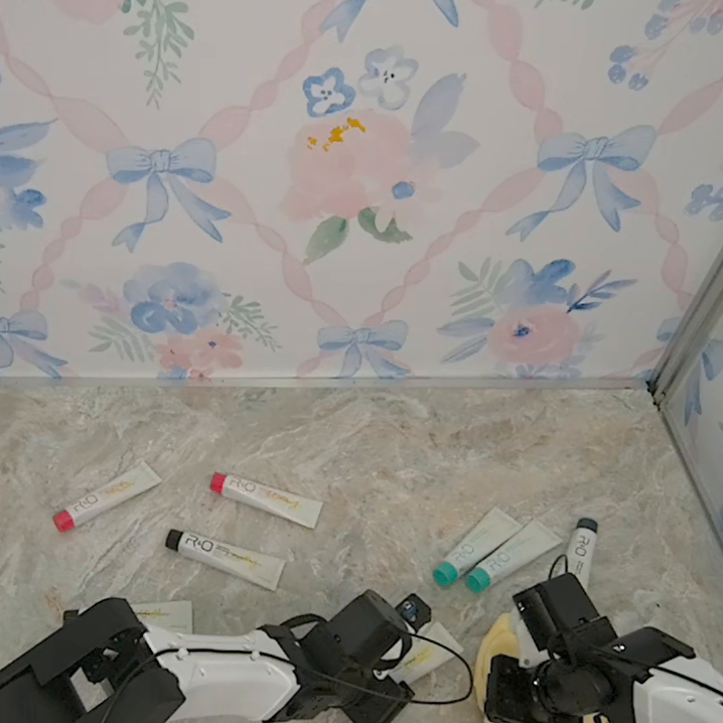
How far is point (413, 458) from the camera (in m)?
1.139
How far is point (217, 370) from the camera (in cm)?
125.3
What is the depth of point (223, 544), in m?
1.044
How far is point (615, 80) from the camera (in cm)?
89.6
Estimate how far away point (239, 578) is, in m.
1.006
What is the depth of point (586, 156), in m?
0.971
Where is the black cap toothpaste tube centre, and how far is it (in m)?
(258, 568), 1.020 m
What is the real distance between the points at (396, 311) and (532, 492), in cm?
34.1
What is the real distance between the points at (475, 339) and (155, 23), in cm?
65.9
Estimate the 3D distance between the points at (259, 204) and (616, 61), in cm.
45.9
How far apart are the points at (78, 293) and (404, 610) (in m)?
0.680
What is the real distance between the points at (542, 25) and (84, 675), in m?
0.844
